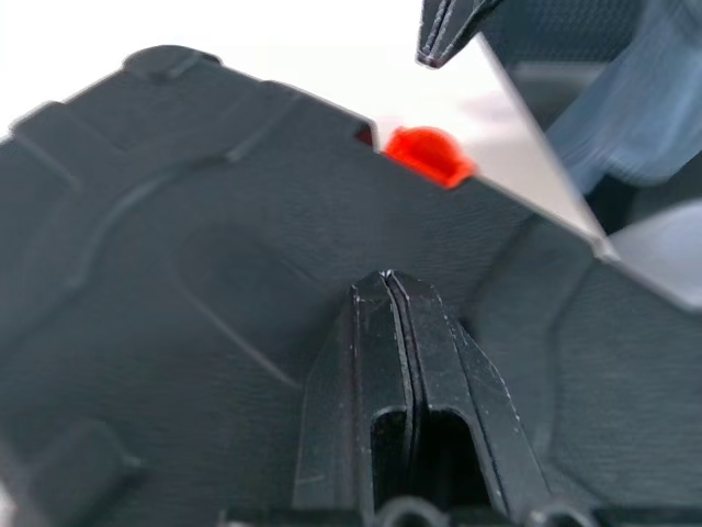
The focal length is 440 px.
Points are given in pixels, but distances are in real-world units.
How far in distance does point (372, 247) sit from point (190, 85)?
0.09 m

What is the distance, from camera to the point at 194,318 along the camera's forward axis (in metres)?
0.10

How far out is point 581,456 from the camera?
0.283ft

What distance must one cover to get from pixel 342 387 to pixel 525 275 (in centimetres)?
6.6

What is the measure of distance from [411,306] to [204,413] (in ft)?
0.16

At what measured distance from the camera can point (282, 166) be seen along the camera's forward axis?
5.06 inches

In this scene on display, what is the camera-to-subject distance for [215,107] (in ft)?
0.47

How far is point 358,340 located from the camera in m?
0.07

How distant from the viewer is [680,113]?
2.042ft

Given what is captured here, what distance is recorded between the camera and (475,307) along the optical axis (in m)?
0.10

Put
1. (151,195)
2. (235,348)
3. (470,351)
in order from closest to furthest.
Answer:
1. (470,351)
2. (235,348)
3. (151,195)

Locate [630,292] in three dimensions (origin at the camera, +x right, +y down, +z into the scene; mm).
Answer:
(68, 7, 104)

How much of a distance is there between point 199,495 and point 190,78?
0.14 m

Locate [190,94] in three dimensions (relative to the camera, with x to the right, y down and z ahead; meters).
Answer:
(-0.055, -0.059, 0.149)

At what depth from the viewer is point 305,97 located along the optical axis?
5.72 inches

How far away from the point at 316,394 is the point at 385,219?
0.07 m

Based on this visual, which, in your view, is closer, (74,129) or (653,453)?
(653,453)

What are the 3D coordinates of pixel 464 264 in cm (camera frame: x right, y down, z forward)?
(2.9, 0.0, 10.9)

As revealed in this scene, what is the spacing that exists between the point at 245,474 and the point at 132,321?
0.04m

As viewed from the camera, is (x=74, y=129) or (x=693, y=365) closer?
(x=693, y=365)

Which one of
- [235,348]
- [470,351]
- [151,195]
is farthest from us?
[151,195]

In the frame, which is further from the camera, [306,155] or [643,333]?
[306,155]

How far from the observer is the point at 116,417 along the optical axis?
89mm
